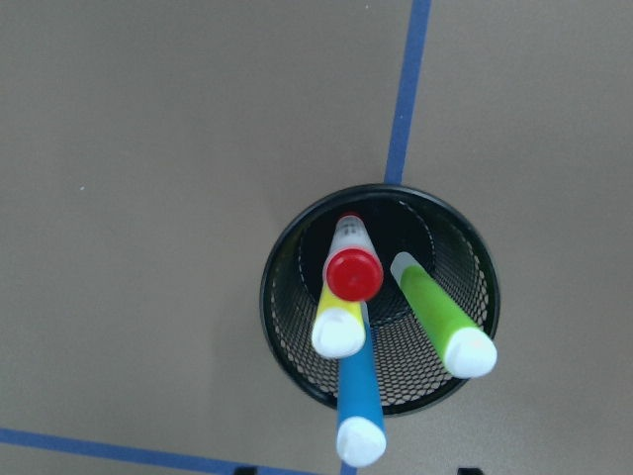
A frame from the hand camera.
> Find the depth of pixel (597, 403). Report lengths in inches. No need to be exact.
11 in
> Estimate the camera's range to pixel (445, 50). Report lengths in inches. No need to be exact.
10 in
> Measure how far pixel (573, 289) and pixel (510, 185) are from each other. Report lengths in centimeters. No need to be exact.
7 cm
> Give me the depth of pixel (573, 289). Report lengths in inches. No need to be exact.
10 in
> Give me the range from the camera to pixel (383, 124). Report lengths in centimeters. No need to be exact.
26 cm
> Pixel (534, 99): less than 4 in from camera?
nope
